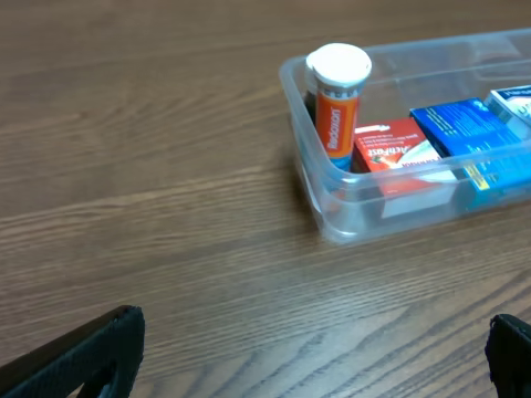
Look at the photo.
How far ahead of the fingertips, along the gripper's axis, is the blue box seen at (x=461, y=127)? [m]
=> ~0.266 m
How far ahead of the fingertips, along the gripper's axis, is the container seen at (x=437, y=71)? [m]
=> ~0.280 m
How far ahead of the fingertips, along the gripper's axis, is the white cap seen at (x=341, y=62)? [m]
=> ~0.152 m
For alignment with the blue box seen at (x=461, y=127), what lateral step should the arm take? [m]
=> right by 0.141 m
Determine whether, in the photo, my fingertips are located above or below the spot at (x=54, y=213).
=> below
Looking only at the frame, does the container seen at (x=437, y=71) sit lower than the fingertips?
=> no
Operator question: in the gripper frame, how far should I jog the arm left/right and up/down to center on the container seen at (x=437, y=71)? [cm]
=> right by 11.5 cm, then up by 3.3 cm
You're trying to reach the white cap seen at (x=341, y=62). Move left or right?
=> right
